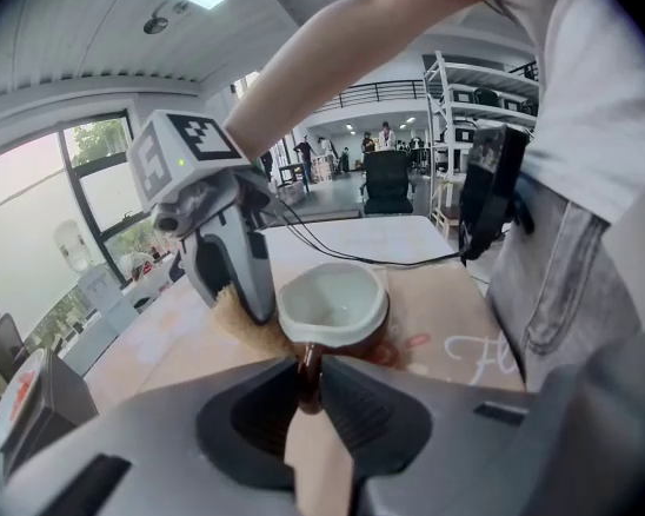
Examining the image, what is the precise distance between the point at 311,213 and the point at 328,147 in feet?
8.54

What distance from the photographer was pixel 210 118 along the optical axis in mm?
121

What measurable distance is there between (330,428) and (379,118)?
543.2 centimetres

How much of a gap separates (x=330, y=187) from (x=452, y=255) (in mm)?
3889

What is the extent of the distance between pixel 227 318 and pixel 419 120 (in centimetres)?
544.6

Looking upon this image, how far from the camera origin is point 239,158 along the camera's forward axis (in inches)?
5.26

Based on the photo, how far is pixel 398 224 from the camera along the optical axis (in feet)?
1.40

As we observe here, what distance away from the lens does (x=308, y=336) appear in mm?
118

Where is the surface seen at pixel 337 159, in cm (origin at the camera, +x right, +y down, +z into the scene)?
(39.0, -247.5, 419.0)

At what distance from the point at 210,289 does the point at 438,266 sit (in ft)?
1.03

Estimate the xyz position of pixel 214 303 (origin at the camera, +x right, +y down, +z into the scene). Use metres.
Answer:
(-0.106, 0.044, 0.154)

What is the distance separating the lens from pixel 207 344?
19.3cm

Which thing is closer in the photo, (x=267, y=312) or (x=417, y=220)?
(x=267, y=312)

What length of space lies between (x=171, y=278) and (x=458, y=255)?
1.10 meters

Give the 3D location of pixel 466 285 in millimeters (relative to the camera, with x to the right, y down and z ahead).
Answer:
(203, 36, 212)

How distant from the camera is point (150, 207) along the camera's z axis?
0.376 feet

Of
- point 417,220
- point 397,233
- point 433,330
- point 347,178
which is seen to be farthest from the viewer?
point 347,178

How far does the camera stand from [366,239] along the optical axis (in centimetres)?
38.0

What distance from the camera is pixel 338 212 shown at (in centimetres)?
253.1

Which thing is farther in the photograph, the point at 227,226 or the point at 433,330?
the point at 433,330

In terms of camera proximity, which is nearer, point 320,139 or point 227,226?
point 227,226

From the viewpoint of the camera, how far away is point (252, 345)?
0.454 ft

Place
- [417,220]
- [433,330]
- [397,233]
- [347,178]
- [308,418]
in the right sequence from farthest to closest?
[347,178], [417,220], [397,233], [433,330], [308,418]
